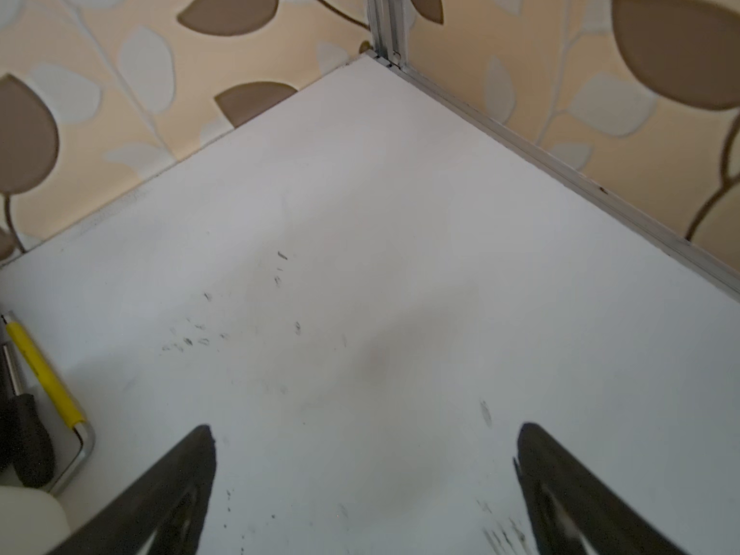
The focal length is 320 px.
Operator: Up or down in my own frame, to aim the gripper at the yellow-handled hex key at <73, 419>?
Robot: down
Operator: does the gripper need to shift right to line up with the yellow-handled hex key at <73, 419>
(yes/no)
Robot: no
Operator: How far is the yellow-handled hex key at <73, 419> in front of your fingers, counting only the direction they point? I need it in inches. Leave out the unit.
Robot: 4.0
